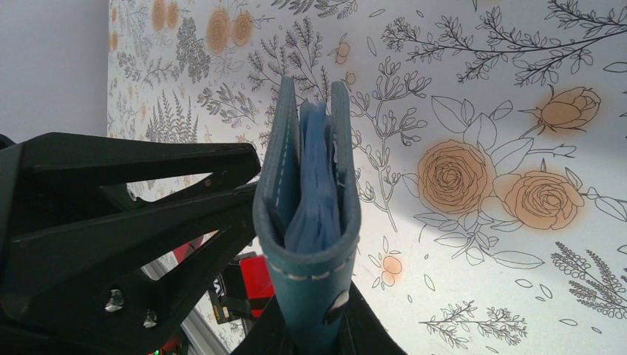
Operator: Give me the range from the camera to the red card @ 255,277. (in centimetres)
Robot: 29.3 cm
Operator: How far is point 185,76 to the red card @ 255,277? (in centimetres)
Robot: 23.7 cm
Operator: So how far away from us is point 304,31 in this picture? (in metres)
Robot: 0.229 m
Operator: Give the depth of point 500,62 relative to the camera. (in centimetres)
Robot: 14.8 cm
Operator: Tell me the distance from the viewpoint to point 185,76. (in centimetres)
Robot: 35.9 cm
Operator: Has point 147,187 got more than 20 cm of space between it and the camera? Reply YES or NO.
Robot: YES
